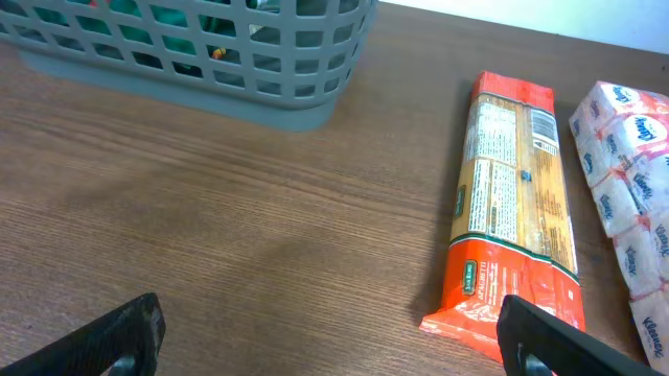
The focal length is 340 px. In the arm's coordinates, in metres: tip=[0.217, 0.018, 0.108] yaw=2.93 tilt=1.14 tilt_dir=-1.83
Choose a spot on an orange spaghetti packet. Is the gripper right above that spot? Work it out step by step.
Orange spaghetti packet: at (512, 252)
Spot straight below the gripper: below the picture
Offset right in the picture ≈ 0.125 m
Offset up in the picture ≈ 0.075 m
Picture right, in the arm's axes = (cos(yaw), sin(yaw)) = (cos(2.93), sin(2.93)) = (-0.978, 0.210)
Picture up, in the arm's axes = (-sin(yaw), cos(yaw)) = (-0.210, -0.978)
Move = offset right × picture right + offset up × picture up = 0.125 × (-0.978, 0.210) + 0.075 × (-0.210, -0.978) = (-0.138, -0.047) m
New position = tip + move = (0.217, 0.018) + (-0.138, -0.047) = (0.079, -0.029) m
Length of the move = √((-0.138)² + (-0.047)²) = 0.146 m
Lined up (within 0.02 m)? 0.146 ≥ 0.02, so no
